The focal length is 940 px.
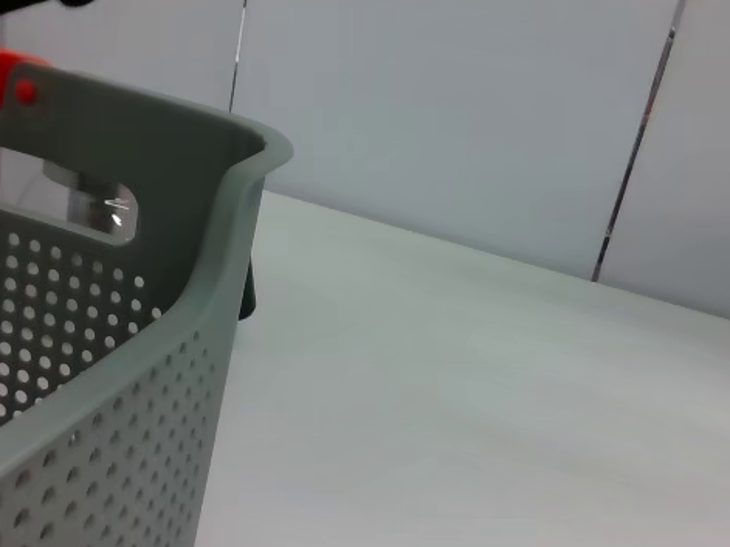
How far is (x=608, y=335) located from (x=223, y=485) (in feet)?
1.266

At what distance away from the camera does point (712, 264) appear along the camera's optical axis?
835mm

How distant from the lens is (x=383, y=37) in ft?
2.847

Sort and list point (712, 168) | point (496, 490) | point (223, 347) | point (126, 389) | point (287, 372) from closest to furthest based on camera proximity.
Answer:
1. point (126, 389)
2. point (223, 347)
3. point (496, 490)
4. point (287, 372)
5. point (712, 168)

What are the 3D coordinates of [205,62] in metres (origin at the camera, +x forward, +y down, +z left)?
(0.925, -0.207, 0.156)

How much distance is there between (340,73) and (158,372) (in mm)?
660

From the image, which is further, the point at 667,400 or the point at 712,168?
the point at 712,168

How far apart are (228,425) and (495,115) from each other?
45.9cm

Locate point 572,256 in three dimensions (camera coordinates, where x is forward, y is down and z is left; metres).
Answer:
(0.870, -0.015, -0.189)

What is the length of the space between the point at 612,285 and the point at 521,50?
22.6 centimetres

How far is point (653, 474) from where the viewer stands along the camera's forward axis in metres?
0.548

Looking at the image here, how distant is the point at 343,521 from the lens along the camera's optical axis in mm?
445

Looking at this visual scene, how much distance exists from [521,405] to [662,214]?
0.318 metres

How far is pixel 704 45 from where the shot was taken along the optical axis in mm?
793

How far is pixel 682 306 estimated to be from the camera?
0.853 meters

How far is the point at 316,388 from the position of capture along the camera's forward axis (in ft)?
1.847

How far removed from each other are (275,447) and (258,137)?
21.6cm

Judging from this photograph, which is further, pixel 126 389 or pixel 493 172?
pixel 493 172

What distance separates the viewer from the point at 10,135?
14.79 inches

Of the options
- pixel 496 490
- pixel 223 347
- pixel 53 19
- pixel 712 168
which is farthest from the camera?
pixel 53 19

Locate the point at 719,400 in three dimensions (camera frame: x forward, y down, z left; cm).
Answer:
(66.3, 8.8, -24.3)

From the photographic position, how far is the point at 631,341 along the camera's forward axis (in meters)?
0.736

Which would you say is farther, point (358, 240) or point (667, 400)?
point (358, 240)
